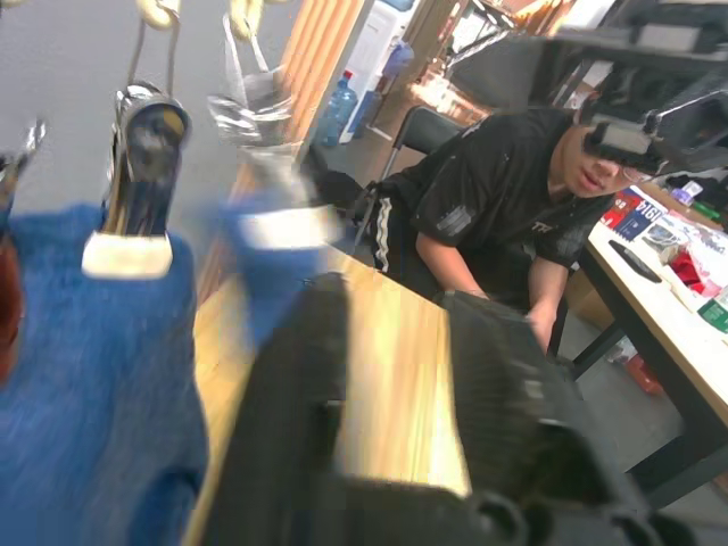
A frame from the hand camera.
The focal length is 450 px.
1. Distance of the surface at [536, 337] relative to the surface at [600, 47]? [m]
Around 0.142 m.
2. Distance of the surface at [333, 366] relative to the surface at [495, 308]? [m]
Around 0.036 m.
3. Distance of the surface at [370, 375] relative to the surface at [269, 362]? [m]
Around 0.407 m.
